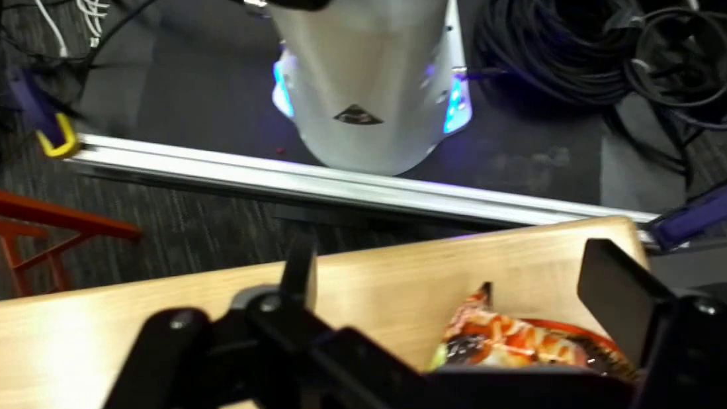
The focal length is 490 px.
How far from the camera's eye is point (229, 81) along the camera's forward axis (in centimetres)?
47.6

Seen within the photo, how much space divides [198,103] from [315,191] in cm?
15.9

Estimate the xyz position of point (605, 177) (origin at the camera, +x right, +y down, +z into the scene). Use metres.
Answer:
(0.222, -0.025, 0.445)

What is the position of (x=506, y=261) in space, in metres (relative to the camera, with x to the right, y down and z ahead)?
(0.093, 0.037, 0.318)

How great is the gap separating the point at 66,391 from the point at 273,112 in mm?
278

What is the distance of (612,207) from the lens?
17.32 inches

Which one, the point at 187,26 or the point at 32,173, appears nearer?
the point at 187,26

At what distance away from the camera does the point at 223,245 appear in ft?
4.179

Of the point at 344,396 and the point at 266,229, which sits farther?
the point at 266,229

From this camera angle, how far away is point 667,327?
0.101m

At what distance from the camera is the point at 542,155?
45.0 cm

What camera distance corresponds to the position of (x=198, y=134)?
46.4 centimetres

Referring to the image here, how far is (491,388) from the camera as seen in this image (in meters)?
0.090

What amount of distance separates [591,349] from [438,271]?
0.098 meters

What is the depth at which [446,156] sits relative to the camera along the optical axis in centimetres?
44.5

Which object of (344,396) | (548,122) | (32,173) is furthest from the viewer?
(32,173)

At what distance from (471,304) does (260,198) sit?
241mm

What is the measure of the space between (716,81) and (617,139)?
9.3 centimetres

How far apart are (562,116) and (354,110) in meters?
0.226

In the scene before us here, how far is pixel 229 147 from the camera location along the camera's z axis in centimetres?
45.8

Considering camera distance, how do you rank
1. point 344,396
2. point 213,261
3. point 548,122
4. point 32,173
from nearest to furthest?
point 344,396 → point 548,122 → point 213,261 → point 32,173

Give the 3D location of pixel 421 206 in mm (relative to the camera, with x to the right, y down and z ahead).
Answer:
(48, 1, 401)

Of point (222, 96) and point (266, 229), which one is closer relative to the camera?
point (222, 96)
